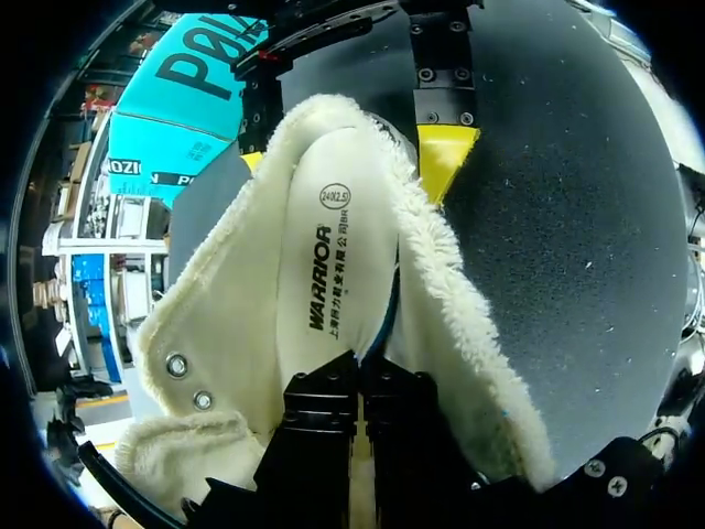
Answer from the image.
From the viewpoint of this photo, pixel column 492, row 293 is 4 inches away.
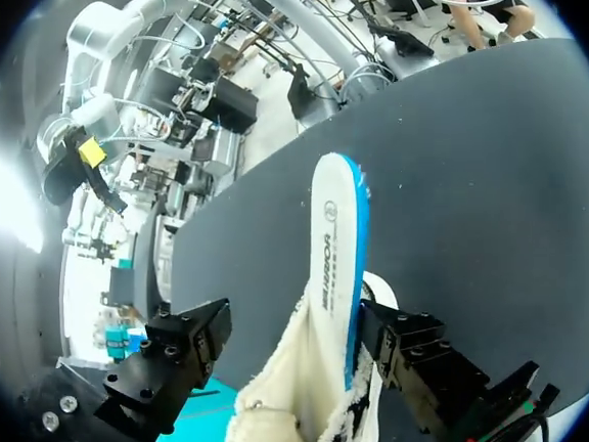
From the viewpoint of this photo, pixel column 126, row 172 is 113 inches away.
